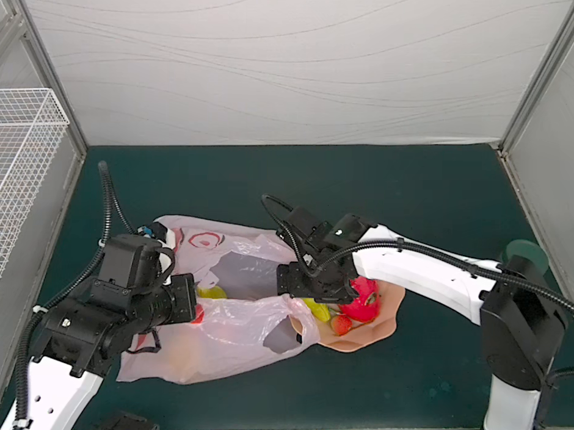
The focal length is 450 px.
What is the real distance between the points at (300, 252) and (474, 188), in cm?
68.5
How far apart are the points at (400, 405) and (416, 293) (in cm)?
37.3
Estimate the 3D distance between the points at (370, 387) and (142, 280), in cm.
51.4
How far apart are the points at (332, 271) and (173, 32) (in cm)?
67.7
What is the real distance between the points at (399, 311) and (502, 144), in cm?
66.8
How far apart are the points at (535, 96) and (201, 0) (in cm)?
85.1
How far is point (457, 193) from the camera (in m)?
1.156
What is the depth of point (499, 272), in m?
0.507
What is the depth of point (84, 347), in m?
0.458
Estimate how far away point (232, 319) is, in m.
0.725
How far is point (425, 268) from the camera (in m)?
0.547
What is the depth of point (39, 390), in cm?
43.8
